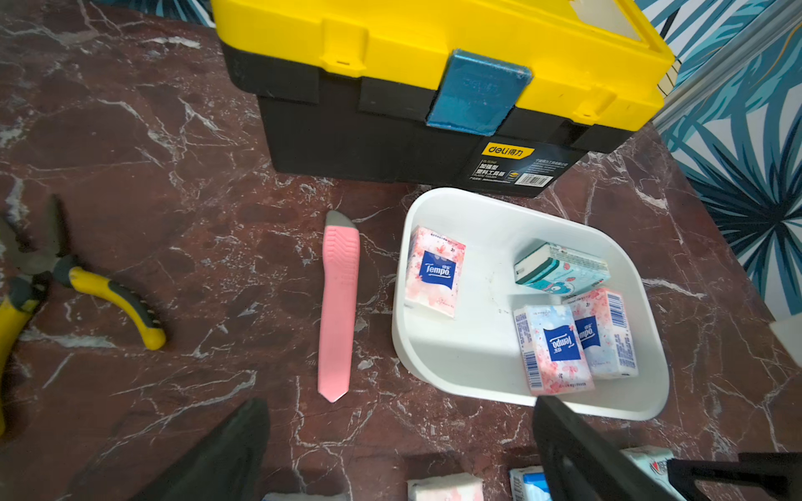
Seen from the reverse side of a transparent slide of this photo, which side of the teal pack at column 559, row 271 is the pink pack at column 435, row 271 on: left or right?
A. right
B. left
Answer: A.
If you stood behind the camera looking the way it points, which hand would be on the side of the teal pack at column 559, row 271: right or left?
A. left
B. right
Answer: B.
